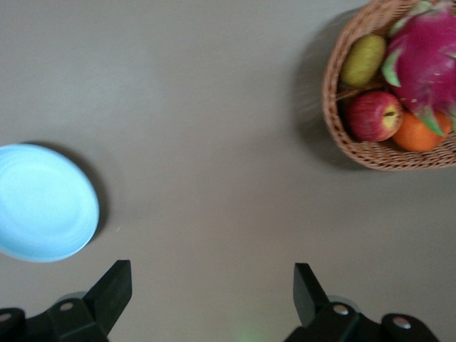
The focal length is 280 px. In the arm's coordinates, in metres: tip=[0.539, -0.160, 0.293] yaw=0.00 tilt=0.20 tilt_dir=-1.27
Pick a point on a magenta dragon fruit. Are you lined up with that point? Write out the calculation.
Magenta dragon fruit: pixel (418, 68)
Spot straight below the gripper: (212, 161)
Gap right in the picture: about 0.251 m
Gap up in the picture: about 0.132 m
Picture right, in the arm's axes = (cos(yaw), sin(yaw)) = (cos(0.00), sin(0.00)) = (1.000, 0.000)
Picture up, in the arm's axes = (-sin(yaw), cos(yaw)) = (0.000, 1.000)
Move = gap right * picture right + gap up * picture up = 0.251 * (1.000, 0.000) + 0.132 * (0.000, 1.000) = (0.251, 0.132) m
Target = tip + move = (0.539, -0.160) + (0.251, 0.132) = (0.790, -0.028) m
Distance to move = sqrt(0.251^2 + 0.132^2) = 0.284 m
Lined up (within 0.02 m)? 0.284 >= 0.02, so no
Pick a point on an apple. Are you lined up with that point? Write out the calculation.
Apple: pixel (374, 114)
Spot straight below the gripper: (212, 161)
Gap right in the picture: about 0.214 m
Gap up in the picture: about 0.077 m
Picture right, in the arm's axes = (cos(yaw), sin(yaw)) = (cos(0.00), sin(0.00)) = (1.000, 0.000)
Picture up, in the arm's axes = (-sin(yaw), cos(yaw)) = (0.000, 1.000)
Move = gap right * picture right + gap up * picture up = 0.214 * (1.000, 0.000) + 0.077 * (0.000, 1.000) = (0.214, 0.077) m
Target = tip + move = (0.539, -0.160) + (0.214, 0.077) = (0.753, -0.083) m
Distance to move = sqrt(0.214^2 + 0.077^2) = 0.227 m
Lined up (within 0.02 m)? 0.227 >= 0.02, so no
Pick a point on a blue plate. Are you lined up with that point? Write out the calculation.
Blue plate: pixel (50, 208)
Spot straight below the gripper: (212, 161)
Gap right in the picture: about -0.269 m
Gap up in the picture: about -0.069 m
Picture right, in the arm's axes = (cos(yaw), sin(yaw)) = (cos(0.00), sin(0.00)) = (1.000, 0.000)
Picture up, in the arm's axes = (-sin(yaw), cos(yaw)) = (0.000, 1.000)
Move = gap right * picture right + gap up * picture up = -0.269 * (1.000, 0.000) + (-0.069) * (0.000, 1.000) = (-0.269, -0.069) m
Target = tip + move = (0.539, -0.160) + (-0.269, -0.069) = (0.270, -0.229) m
Distance to move = sqrt((-0.269)^2 + (-0.069)^2) = 0.278 m
Lined up (within 0.02 m)? 0.278 >= 0.02, so no
